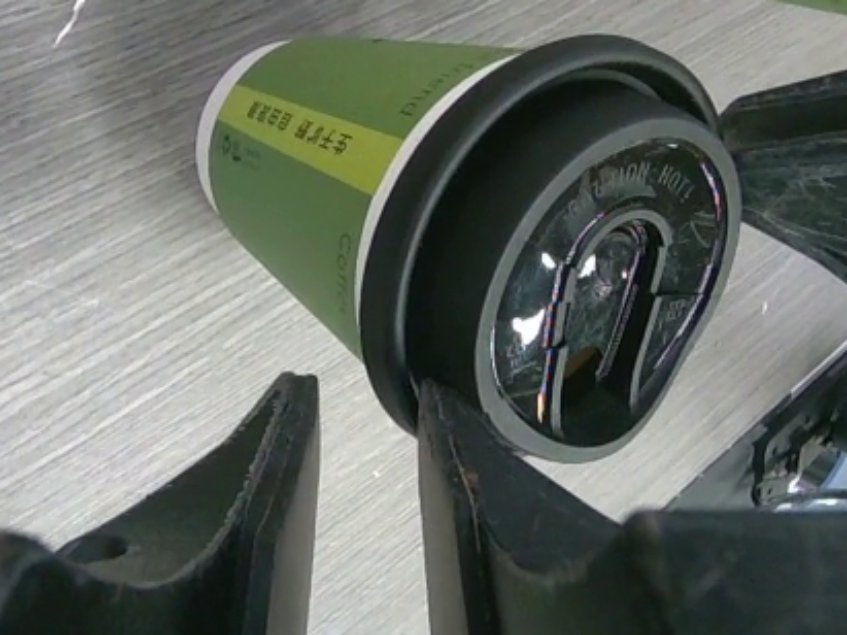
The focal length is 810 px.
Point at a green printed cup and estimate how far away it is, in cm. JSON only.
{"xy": [351, 151], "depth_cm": 15.2}
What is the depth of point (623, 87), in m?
0.145
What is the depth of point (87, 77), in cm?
20.1
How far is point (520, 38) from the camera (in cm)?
28.4
